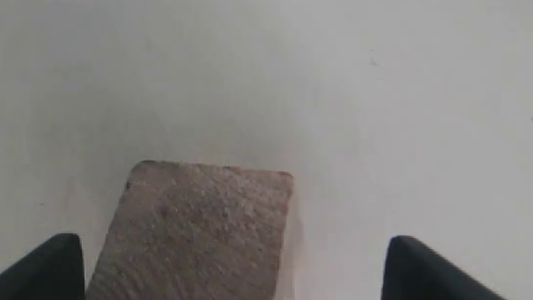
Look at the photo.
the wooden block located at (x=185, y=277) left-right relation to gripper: left
